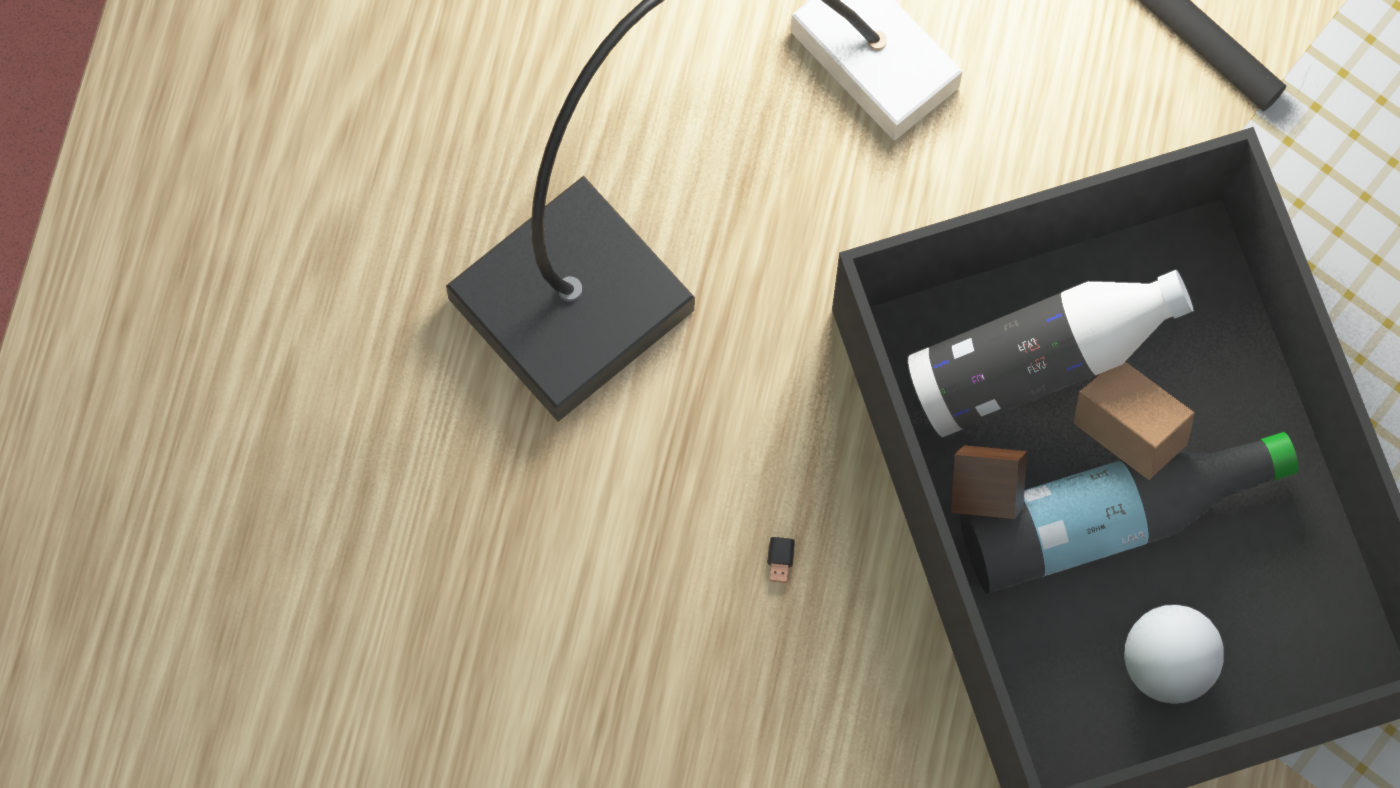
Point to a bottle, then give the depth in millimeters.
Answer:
(1040, 349), 2333 millimeters

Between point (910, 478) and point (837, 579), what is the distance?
107mm

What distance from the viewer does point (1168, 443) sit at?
7.676 ft

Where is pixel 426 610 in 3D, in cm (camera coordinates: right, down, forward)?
(-18.9, 15.0, 239.3)

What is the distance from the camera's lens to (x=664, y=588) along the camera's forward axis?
2.398m

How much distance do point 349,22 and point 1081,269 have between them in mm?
561

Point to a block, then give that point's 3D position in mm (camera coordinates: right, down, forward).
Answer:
[989,482], at (194, 59, 2321)

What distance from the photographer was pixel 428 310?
245.9 cm

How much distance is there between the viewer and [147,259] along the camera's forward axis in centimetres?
246.9

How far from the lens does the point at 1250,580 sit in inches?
94.45

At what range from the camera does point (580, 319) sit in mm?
2422

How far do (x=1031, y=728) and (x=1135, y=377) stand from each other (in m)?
0.250

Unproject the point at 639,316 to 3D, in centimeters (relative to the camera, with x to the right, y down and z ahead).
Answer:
(-4.2, -5.4, 242.3)

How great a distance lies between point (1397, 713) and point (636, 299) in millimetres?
595

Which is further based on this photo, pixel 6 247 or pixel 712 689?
pixel 6 247

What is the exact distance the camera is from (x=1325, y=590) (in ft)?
7.865

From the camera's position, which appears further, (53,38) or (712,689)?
(53,38)

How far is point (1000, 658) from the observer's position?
238.1cm
